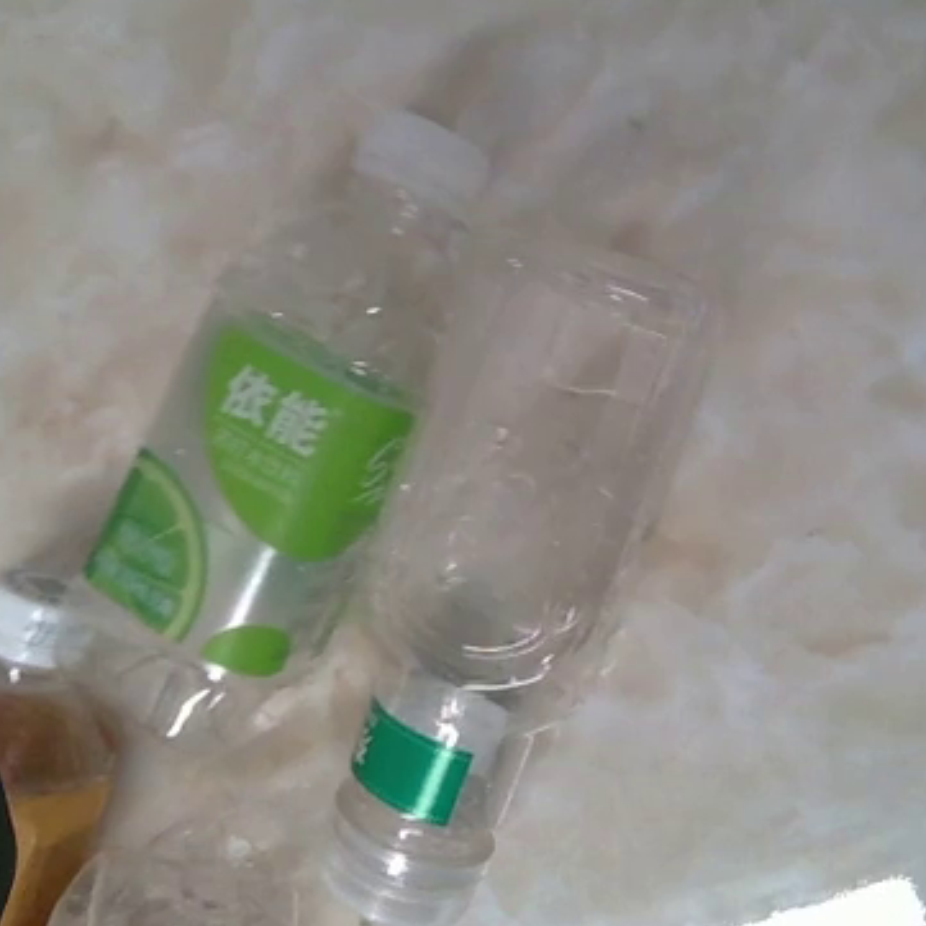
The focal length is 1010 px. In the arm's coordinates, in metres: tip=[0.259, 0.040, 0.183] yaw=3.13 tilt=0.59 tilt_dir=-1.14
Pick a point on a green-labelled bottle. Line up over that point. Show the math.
Green-labelled bottle: at (273, 475)
Where the gripper would land: (683, 616)
Offset right in the picture ≈ -0.085 m
Offset up in the picture ≈ 0.035 m
Picture right, in the arm's axes = (cos(yaw), sin(yaw)) = (cos(3.13), sin(3.13)) = (-1.000, 0.012)
Picture up, in the arm's axes = (-sin(yaw), cos(yaw)) = (-0.012, -1.000)
Move = offset right · picture right + offset up · picture up = -0.085 · (-1.000, 0.012) + 0.035 · (-0.012, -1.000) = (0.085, -0.036) m
Goal = tip + move = (0.259, 0.040) + (0.085, -0.036) = (0.344, 0.004) m
Length of the move = √(0.085² + (-0.036)²) = 0.092 m
Lined up already (within 0.02 m)? 0.092 ≥ 0.02, so no
